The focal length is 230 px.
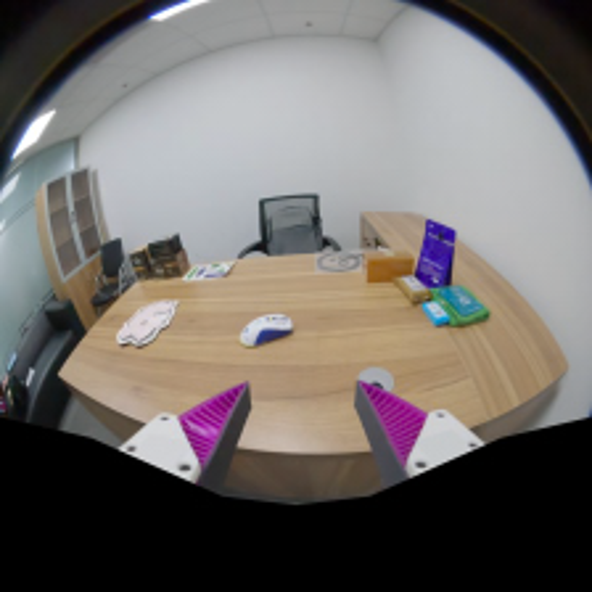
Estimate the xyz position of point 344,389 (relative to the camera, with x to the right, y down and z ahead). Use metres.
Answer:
(0.083, 0.162, 0.369)

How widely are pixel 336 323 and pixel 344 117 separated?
175.1 cm

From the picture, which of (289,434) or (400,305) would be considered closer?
(289,434)

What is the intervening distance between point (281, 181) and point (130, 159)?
67.27 inches

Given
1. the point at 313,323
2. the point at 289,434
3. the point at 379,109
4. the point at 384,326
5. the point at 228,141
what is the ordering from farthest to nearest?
the point at 228,141, the point at 379,109, the point at 313,323, the point at 384,326, the point at 289,434

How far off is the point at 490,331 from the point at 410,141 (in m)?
1.581

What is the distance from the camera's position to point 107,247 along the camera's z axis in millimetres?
1845

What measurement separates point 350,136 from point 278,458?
1.992 metres

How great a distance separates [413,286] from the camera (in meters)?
0.567

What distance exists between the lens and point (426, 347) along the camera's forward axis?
1.383 ft

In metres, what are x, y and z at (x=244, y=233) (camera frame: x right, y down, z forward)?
(-0.469, -0.556, 2.008)

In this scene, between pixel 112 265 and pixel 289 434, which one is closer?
pixel 289 434

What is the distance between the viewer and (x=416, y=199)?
1.516m

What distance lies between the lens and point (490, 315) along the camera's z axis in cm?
45.9

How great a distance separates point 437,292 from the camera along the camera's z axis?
54.1cm

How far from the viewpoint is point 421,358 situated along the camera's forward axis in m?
0.399

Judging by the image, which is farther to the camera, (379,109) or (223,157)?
(223,157)

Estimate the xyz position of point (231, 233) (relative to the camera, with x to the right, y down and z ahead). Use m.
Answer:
(-0.598, -0.565, 2.019)

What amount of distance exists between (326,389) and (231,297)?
0.426 metres

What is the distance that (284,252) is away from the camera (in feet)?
4.621

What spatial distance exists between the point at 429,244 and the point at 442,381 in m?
0.421

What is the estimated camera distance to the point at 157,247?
2.677ft

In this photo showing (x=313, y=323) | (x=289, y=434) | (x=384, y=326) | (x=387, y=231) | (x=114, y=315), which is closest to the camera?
(x=289, y=434)
